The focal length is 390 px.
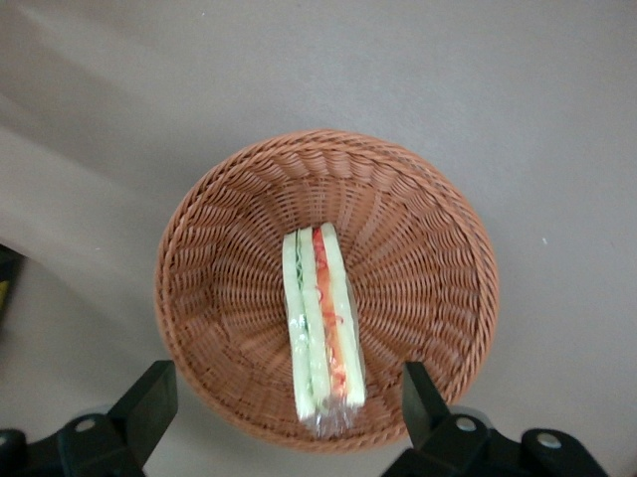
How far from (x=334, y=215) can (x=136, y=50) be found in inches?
8.96

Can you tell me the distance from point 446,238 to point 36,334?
0.43m

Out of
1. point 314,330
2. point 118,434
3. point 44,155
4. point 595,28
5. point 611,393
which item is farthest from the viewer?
point 611,393

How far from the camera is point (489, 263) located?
312 mm

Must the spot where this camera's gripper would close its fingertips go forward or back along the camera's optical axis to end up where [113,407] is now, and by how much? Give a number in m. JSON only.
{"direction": "back", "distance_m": 0.050}

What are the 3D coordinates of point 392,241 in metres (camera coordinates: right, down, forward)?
(0.065, -0.002, 0.353)

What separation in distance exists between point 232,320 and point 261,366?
0.180 feet

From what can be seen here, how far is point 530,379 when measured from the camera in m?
0.39

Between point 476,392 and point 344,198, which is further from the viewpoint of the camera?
point 476,392

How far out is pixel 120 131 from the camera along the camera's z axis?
0.35 meters

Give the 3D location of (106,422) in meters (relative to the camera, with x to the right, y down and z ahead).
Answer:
(-0.060, 0.051, 0.108)

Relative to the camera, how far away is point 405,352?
14.80 inches

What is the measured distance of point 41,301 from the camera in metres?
0.40

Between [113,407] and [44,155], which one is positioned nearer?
[113,407]

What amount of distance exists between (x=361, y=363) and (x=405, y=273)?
0.10 m

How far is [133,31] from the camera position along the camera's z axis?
334mm

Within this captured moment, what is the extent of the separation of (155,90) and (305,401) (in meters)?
0.29

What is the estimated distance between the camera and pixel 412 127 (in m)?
0.34

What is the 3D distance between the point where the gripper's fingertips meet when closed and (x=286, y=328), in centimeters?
21.5

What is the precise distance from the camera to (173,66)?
0.34 meters

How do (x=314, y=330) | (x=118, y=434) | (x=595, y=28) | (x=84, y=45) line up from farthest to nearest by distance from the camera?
1. (x=84, y=45)
2. (x=595, y=28)
3. (x=314, y=330)
4. (x=118, y=434)

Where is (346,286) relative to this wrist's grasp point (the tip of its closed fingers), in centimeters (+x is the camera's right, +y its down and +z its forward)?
(3.2, -1.8, 14.1)

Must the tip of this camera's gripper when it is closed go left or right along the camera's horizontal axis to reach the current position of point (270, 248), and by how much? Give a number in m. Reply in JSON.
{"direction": "left", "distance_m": 0.035}

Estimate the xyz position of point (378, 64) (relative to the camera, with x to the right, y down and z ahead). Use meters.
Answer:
(0.049, -0.155, 0.331)

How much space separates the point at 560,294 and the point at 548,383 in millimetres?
97

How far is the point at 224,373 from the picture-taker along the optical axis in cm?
37.1

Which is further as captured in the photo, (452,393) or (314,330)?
(452,393)
